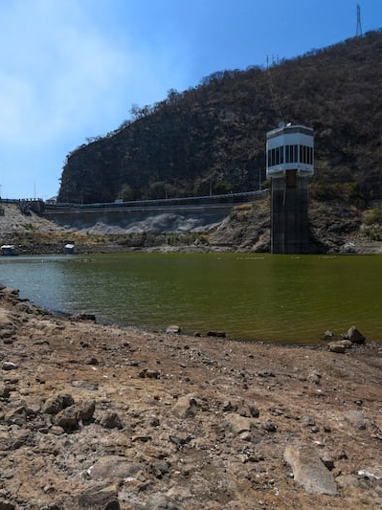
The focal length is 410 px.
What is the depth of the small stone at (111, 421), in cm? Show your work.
Opposite edges: (97, 420), (122, 420)
Actual size ~ 34.2 cm
Size in pixels = 122 - 97 = 25 px
Depth = focal length * actual size / size in pixels = 410 * 34.2 / 25 = 560.9 cm
